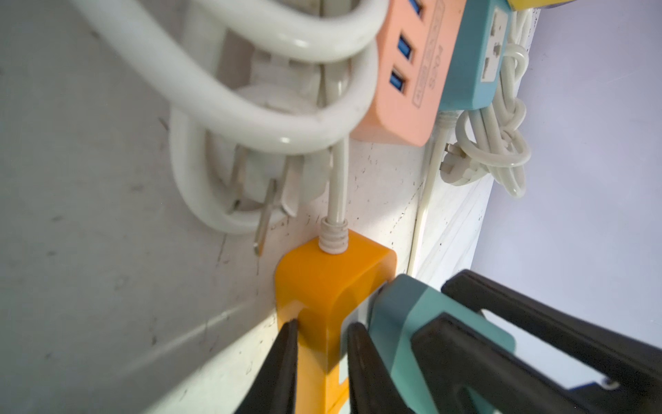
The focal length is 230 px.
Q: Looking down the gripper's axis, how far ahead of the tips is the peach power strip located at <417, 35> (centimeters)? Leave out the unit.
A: 2.8
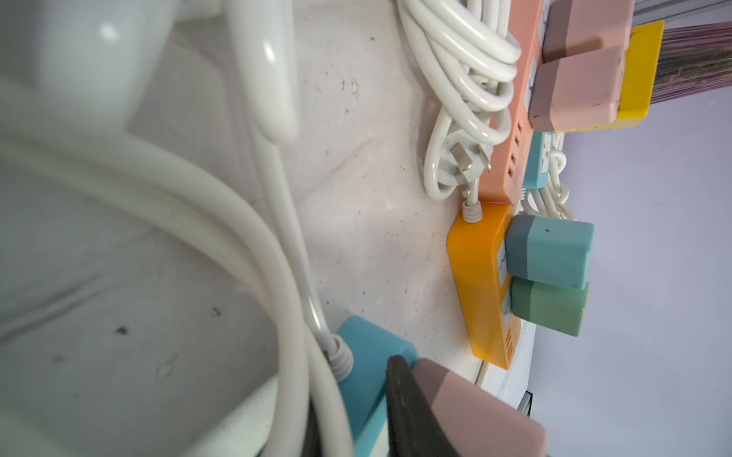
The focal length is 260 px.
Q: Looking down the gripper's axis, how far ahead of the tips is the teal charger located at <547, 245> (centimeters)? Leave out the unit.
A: 8.2
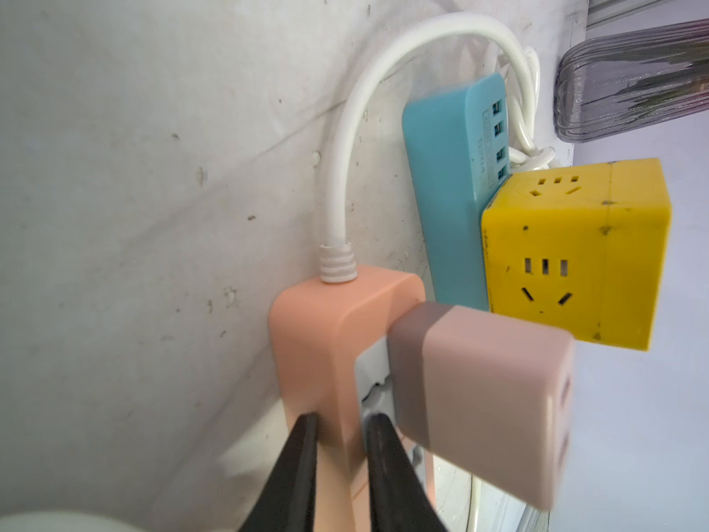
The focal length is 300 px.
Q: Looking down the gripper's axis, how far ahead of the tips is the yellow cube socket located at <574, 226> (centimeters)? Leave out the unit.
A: 5.1
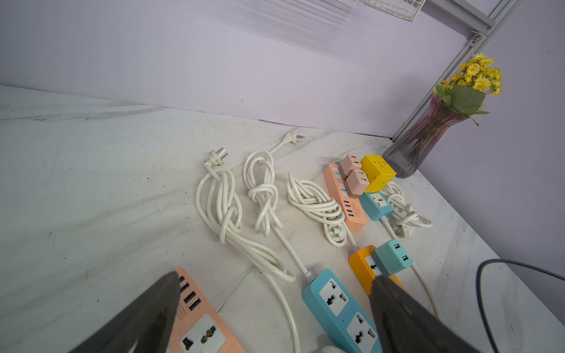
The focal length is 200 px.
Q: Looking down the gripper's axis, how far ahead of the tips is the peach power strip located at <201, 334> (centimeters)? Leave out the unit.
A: 5.3
